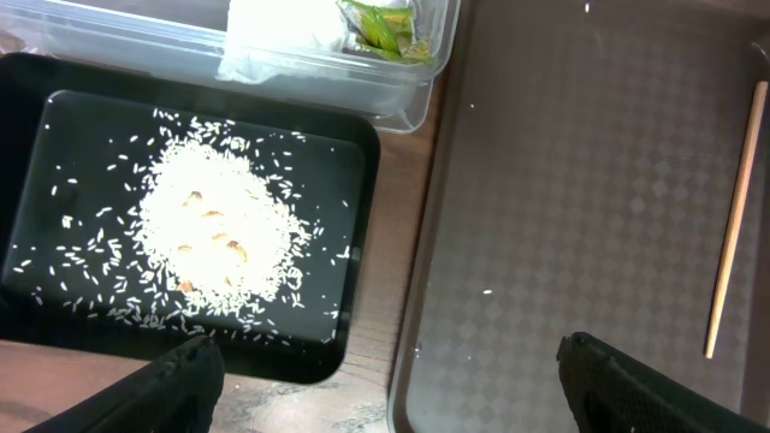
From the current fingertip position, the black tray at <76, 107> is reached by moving 0.242 meters to the left, 0.017 meters up and 0.236 meters forward.
